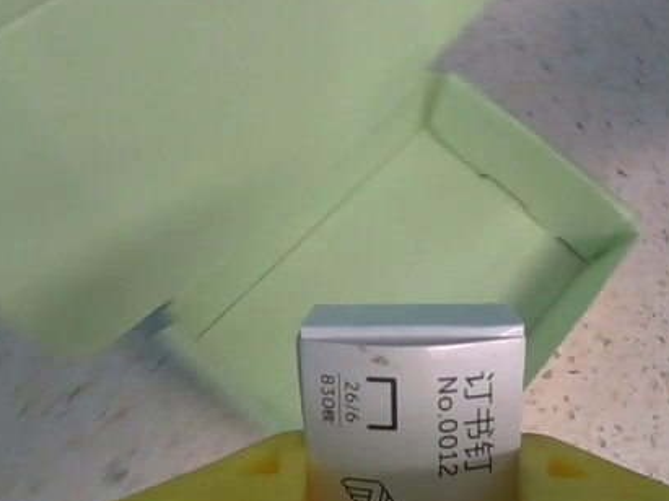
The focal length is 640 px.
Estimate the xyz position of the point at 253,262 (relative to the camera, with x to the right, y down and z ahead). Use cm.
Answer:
(-3.3, 0.5, 26.7)

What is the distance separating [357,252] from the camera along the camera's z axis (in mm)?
272

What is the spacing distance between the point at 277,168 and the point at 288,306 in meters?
0.063

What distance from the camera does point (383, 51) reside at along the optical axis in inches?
9.21

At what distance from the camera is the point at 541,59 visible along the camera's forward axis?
319mm

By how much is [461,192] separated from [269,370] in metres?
0.116

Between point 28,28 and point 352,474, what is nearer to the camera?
point 352,474

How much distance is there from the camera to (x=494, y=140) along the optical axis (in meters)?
0.268

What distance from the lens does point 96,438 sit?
24.0 centimetres

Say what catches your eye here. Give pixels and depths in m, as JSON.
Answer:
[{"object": "small staple box", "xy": [407, 394], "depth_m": 0.081}]

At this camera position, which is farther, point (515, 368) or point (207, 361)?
point (207, 361)

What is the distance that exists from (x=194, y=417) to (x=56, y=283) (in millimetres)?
90

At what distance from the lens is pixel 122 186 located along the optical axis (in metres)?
0.183

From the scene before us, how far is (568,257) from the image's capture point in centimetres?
27.7

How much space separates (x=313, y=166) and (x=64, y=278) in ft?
0.318

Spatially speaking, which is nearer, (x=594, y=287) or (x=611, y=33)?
(x=594, y=287)

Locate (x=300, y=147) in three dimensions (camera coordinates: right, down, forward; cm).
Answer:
(-1.2, -3.7, 22.7)

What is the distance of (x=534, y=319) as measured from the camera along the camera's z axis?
265 millimetres
